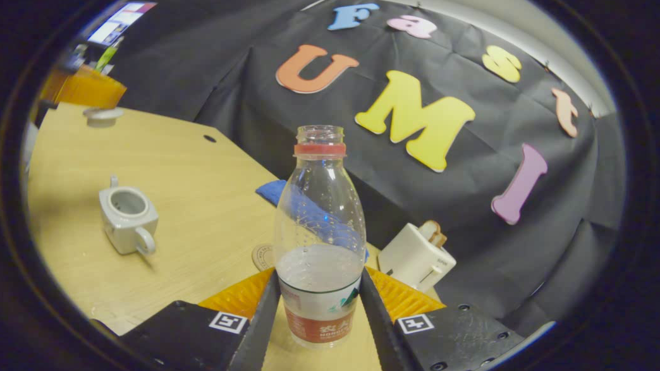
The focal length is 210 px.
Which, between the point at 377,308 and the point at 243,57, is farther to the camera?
the point at 243,57

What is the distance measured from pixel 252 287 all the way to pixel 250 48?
1.335 m

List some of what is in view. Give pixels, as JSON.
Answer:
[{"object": "clear water bottle", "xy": [320, 245]}, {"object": "coaster", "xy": [263, 256]}, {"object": "white teapot", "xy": [128, 219]}]

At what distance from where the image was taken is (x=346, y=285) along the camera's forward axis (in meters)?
0.110

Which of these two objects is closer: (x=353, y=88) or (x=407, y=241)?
(x=407, y=241)

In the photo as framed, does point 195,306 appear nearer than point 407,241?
Yes

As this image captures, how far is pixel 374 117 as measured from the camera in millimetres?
690

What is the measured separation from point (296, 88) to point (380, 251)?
2.704 ft

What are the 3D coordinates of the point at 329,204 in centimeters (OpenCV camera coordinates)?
(0.0, 1.2, 10.9)

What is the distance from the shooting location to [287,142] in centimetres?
77.7

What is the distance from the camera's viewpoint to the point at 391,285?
0.360 ft

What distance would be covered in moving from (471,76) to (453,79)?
103 millimetres

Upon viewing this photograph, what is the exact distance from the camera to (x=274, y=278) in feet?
0.404

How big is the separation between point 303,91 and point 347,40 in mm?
424

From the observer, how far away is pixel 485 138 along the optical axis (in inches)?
21.56

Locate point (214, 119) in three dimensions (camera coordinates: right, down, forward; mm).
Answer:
(-644, -418, 942)

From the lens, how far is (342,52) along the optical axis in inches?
30.32

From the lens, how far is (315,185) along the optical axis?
11.1cm
